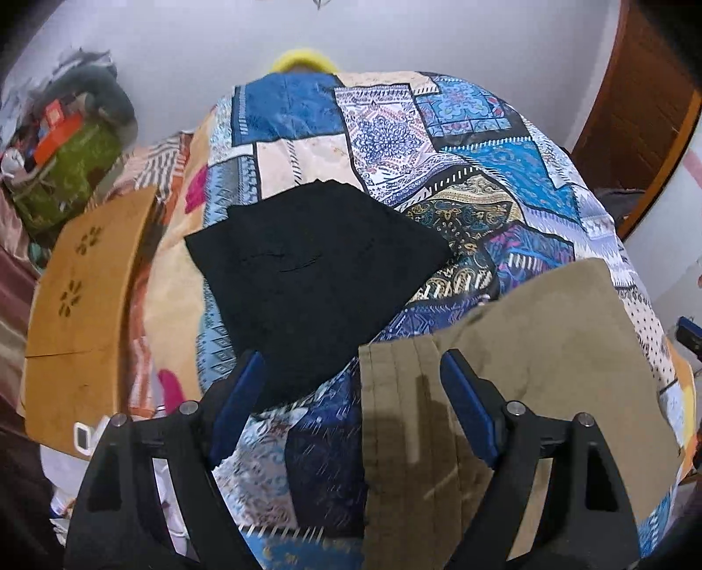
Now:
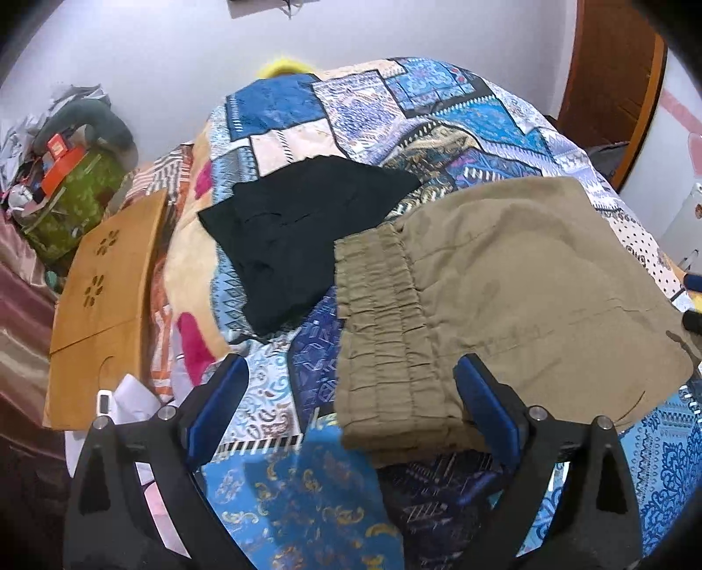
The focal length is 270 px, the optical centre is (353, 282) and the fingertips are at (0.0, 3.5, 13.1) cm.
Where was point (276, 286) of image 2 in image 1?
[272, 358]
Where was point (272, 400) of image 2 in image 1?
[269, 494]
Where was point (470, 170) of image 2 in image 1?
[514, 257]
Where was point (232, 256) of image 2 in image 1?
[221, 304]
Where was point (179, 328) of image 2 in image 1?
[159, 379]
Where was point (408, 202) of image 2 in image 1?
[437, 282]
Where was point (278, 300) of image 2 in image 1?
[275, 377]
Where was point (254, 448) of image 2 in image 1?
[250, 531]
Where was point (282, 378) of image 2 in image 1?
[280, 477]
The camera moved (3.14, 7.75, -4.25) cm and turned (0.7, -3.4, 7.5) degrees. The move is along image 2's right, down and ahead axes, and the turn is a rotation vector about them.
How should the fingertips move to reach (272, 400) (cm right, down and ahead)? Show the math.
In image 1: (269, 494)
Lens distortion: too large to triangulate
Estimated depth ~ 19.9 cm
Right of the camera ~ -6.6 cm
Down from the camera ~ 9.6 cm
From the fingertips = (right, down, depth) - fingertips = (-6.6, 9.6, 19.9) - (0.0, 3.5, 13.1) = (-6.6, 6.1, 6.8) cm
Would closing now pinch that exact spot? no
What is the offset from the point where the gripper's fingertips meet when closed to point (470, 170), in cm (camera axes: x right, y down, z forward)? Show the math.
In image 1: (514, 257)
Lens distortion: too large to triangulate
Estimated depth ~ 24.7 cm
Right of the camera ~ 12.3 cm
Down from the camera ~ -11.8 cm
From the fingertips = (right, down, depth) - fingertips = (12.3, -11.8, 24.7) - (0.0, 3.5, 13.1) = (12.3, -15.3, 11.6) cm
Would closing now pinch that exact spot? no
